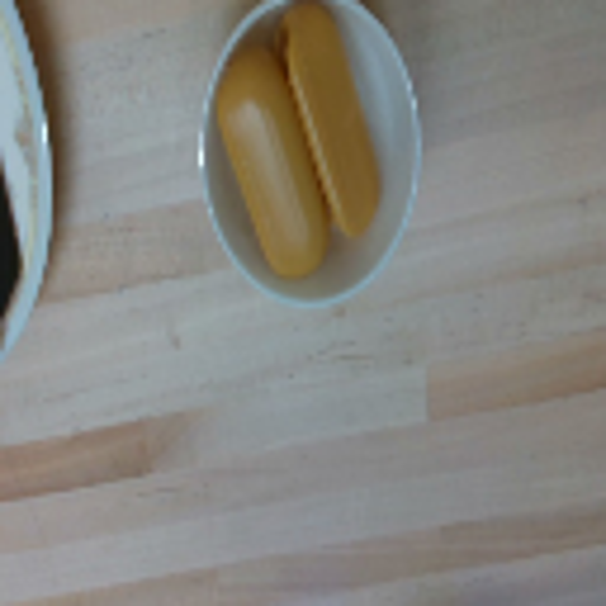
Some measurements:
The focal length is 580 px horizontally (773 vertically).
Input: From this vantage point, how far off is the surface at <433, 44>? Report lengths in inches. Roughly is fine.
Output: Looks like 13 in.
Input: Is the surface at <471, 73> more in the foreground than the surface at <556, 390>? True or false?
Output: true
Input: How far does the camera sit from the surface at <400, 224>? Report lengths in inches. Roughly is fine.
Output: 12 in.
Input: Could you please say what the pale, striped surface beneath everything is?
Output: A wooden tabletop
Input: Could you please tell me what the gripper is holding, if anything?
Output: Nothing that can be seen
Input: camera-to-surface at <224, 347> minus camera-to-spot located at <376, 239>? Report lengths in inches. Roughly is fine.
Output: About 3 in further away.
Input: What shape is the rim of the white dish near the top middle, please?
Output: The rim of the dish is oval.
